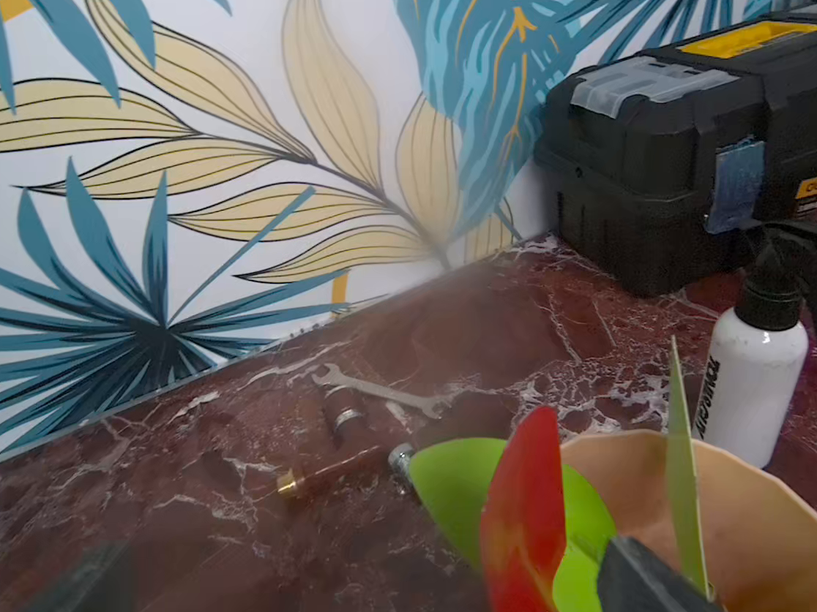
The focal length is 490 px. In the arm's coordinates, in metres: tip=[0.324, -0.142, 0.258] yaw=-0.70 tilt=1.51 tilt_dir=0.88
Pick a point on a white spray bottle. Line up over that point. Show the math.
White spray bottle: at (751, 377)
Spot straight below the gripper: below the image
Offset right in the image: about 0.221 m
Offset up in the image: about 0.180 m
Image right, in the arm's axes = (cos(yaw), sin(yaw)) = (cos(-0.70), sin(-0.70)) = (0.765, -0.644)
Image up, in the arm's axes = (-sin(yaw), cos(yaw)) = (0.644, 0.765)
Move = offset right * image right + offset up * image up = 0.221 * (0.765, -0.644) + 0.180 * (0.644, 0.765) = (0.285, -0.005) m
Target = tip + move = (0.324, -0.142) + (0.285, -0.005) = (0.609, -0.147) m
Distance to move = sqrt(0.285^2 + (-0.005)^2) = 0.285 m
Lined up to begin with (within 0.02 m)? 0.285 >= 0.02, so no
